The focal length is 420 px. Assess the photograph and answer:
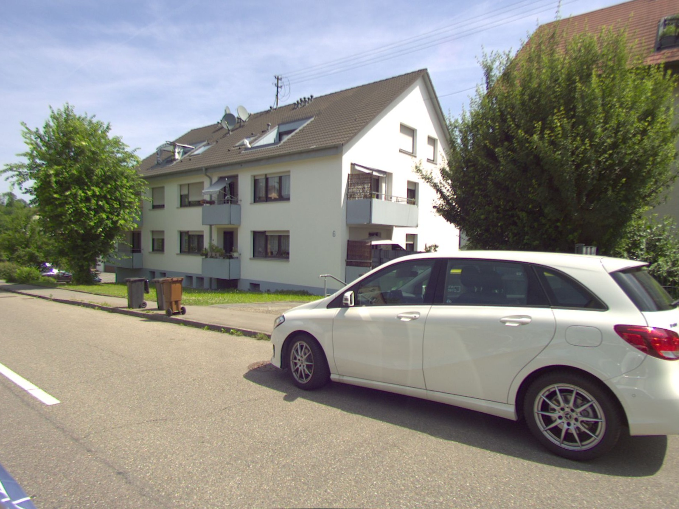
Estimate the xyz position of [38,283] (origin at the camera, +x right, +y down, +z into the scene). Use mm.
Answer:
(-19190, 1768, 26229)

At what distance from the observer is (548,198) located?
7478 mm

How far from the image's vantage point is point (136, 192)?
2349cm

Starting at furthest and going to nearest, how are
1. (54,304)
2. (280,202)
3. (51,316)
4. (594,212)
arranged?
1. (280,202)
2. (54,304)
3. (51,316)
4. (594,212)

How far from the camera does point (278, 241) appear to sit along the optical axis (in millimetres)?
19701

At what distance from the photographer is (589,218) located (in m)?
7.61

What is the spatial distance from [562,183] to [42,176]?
75.8 feet

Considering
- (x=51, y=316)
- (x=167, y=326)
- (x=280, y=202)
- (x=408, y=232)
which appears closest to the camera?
(x=167, y=326)

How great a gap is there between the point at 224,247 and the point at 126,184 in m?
6.61

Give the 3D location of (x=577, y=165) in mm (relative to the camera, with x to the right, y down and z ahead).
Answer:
(4033, -1471, 7364)

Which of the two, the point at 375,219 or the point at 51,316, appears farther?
the point at 375,219

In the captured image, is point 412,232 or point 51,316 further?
point 412,232

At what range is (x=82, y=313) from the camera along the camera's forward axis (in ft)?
43.6

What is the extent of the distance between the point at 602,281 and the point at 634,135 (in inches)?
205

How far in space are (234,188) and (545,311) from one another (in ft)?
70.0

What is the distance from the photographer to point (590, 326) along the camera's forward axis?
10.3 feet

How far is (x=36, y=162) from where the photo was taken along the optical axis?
2235cm

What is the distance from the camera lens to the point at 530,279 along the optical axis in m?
3.51

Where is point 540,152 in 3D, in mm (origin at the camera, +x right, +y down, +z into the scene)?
(3736, -1842, 8060)

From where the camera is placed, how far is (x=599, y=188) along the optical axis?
24.3ft

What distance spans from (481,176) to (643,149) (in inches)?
110

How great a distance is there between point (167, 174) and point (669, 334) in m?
25.7

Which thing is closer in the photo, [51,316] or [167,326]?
[167,326]
